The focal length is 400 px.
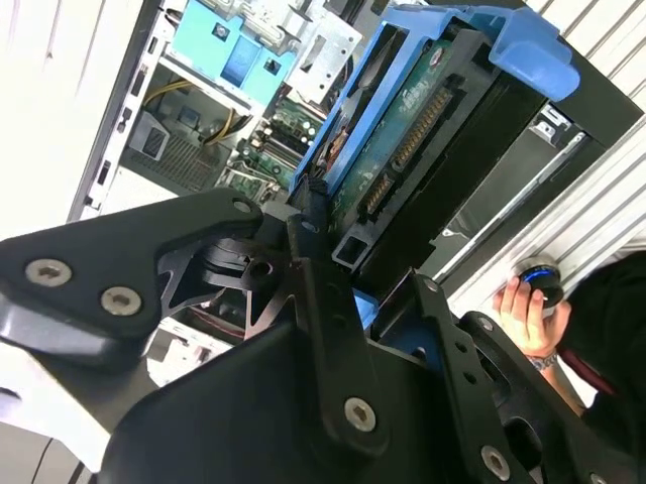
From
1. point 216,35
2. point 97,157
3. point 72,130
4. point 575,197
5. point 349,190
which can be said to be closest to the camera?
point 349,190

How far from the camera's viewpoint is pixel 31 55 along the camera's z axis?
45.6 cm

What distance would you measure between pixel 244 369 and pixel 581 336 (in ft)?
3.462

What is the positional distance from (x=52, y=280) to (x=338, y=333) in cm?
5.0

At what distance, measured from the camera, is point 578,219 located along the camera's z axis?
561 millimetres

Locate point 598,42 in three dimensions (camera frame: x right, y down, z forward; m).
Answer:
(0.312, -0.222, 0.445)

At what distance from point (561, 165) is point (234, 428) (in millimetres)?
363

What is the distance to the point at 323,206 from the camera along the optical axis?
0.144 metres

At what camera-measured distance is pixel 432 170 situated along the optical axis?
4.46 inches

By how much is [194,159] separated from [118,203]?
0.095m

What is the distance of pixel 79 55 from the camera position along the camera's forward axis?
456mm

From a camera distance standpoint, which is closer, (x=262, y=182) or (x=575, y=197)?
(x=262, y=182)

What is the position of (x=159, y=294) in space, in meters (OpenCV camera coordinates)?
(-0.030, 0.010, 0.073)

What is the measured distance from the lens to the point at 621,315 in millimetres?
821

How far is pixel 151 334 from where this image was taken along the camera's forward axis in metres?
0.067

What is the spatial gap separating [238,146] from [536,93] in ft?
1.424

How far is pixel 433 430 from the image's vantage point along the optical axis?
2.98 inches

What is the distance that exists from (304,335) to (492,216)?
340 millimetres

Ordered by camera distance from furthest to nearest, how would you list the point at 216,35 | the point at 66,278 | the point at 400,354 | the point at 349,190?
the point at 216,35 > the point at 349,190 > the point at 400,354 > the point at 66,278

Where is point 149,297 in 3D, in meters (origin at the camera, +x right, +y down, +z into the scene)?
(-0.030, 0.010, 0.070)

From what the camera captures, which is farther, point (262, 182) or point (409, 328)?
point (262, 182)

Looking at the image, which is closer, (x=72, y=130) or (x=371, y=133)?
(x=371, y=133)

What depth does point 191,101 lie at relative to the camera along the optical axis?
1.540ft
